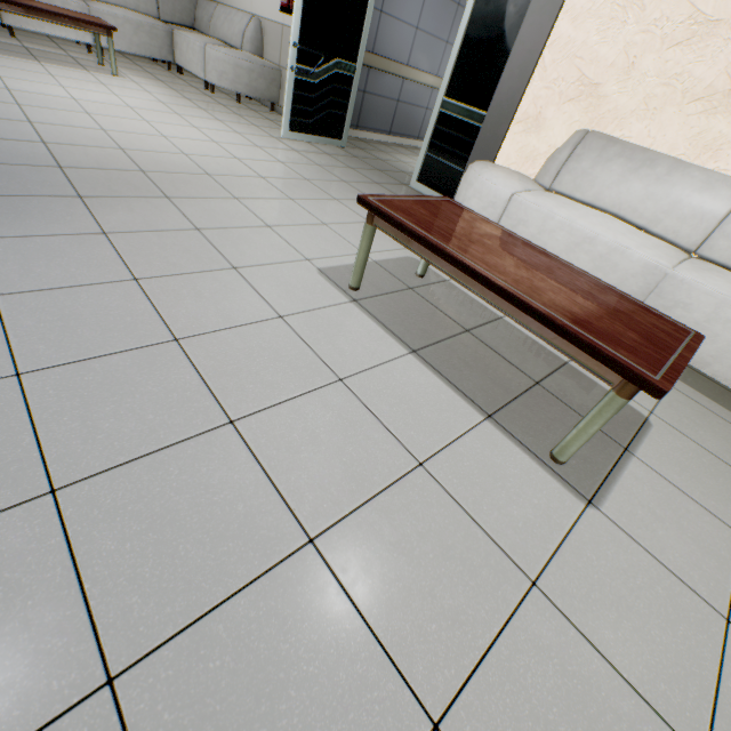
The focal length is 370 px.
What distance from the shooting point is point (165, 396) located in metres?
1.30

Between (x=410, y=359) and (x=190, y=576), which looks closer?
(x=190, y=576)

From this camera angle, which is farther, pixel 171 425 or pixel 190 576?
pixel 171 425

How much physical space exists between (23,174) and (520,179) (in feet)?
11.7

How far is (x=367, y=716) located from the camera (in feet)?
2.66

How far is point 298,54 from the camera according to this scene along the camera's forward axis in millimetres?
4316

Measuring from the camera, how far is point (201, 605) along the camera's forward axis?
881mm

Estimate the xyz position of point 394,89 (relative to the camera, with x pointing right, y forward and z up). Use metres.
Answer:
(0.50, 6.27, 4.73)

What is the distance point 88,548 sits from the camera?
0.91 m

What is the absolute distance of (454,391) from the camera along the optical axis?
1757 mm

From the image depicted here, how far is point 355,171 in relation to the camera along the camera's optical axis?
177 inches

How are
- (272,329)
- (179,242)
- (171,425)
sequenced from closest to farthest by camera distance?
(171,425) < (272,329) < (179,242)

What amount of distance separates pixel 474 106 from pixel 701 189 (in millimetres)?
2292

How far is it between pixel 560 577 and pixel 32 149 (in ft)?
13.0

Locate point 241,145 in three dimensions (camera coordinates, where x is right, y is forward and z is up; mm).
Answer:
(-1369, 4039, 2430)

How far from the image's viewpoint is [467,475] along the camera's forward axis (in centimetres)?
139

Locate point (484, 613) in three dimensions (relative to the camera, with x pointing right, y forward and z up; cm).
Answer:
(34, 104, -70)

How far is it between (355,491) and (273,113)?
675 centimetres

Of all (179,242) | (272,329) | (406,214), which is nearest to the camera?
(272,329)

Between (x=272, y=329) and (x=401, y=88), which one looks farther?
(x=401, y=88)

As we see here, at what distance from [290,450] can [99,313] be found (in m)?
1.03

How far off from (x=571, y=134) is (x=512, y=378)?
267cm

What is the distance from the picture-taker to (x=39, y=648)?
0.76 metres
